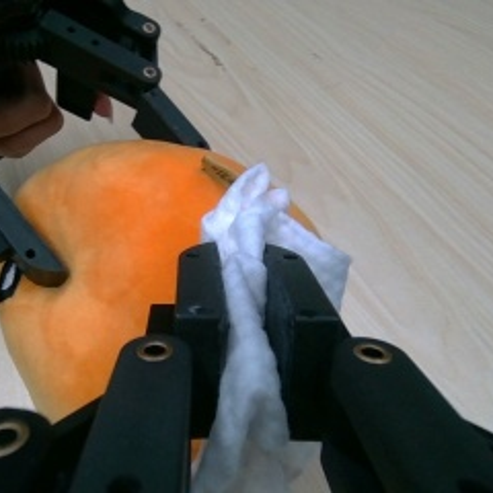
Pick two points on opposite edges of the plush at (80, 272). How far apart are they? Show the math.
True span: about 8.8 cm
Opposite edges: (23, 381), (151, 140)
Span in the image = sqrt((151 - 23)^2 + (381 - 140)^2) = 273 px
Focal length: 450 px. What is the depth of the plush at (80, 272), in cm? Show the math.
Depth = focal length * true span / span in the image = 450 * 8.8 / 273 = 14.5 cm
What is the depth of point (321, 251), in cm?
11.5
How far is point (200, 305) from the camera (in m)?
0.07
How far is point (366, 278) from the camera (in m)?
0.24
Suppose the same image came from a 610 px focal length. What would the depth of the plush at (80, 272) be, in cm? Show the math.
Depth = focal length * true span / span in the image = 610 * 8.8 / 273 = 19.7 cm
